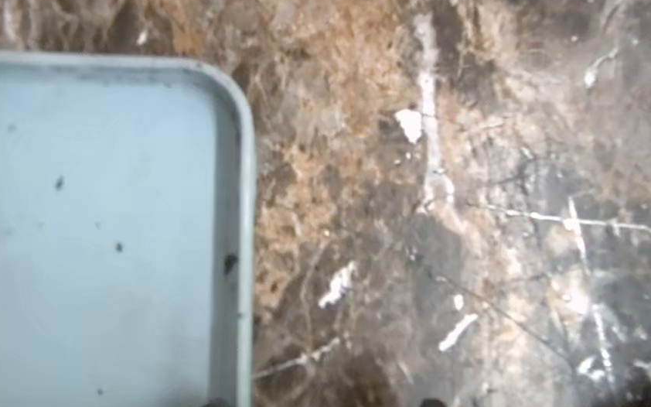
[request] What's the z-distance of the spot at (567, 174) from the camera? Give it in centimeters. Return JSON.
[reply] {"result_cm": 11.8}
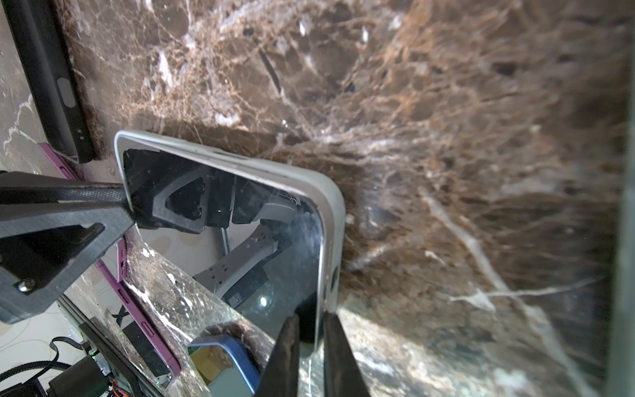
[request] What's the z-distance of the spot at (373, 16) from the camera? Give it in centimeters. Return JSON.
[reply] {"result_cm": 6.6}
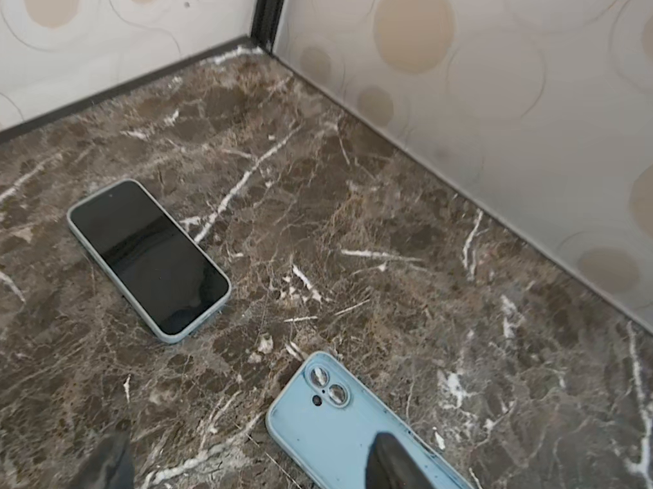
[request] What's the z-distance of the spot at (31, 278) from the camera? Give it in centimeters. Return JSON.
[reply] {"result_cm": 31.2}
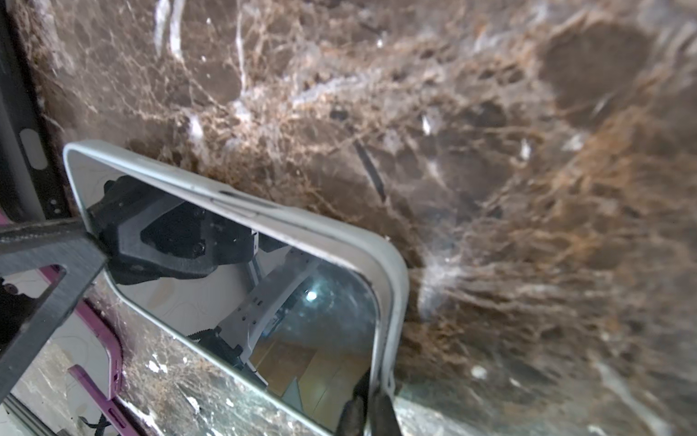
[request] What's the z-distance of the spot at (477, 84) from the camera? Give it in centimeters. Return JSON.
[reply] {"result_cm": 6.4}
